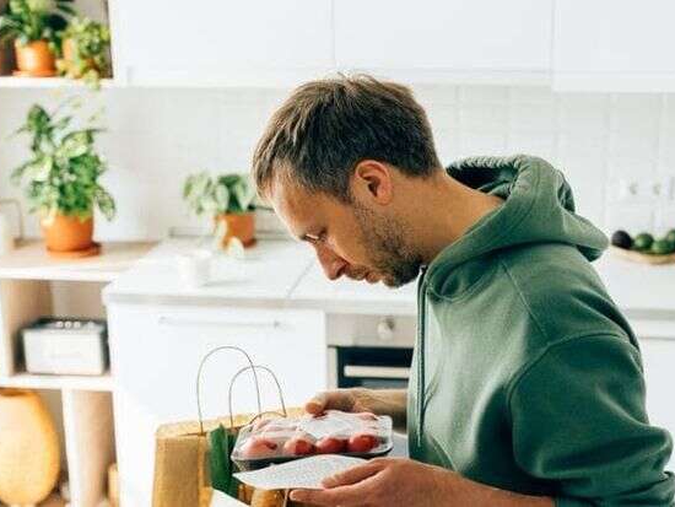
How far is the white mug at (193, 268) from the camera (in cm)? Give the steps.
Endpoints: (195, 249), (195, 287)
Actual size ~ 10.1 cm
Apparent size = 287 - 249 = 38 px
Focal length ~ 1020 px
Depth = focal length * actual size / apparent size = 1020 * 10.1 / 38 = 271.1 cm
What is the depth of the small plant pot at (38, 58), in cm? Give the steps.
Endpoints: (15, 58), (55, 58)
Actual size ~ 11.5 cm
Apparent size = 55 - 15 = 40 px
Depth = focal length * actual size / apparent size = 1020 * 11.5 / 40 = 293.2 cm
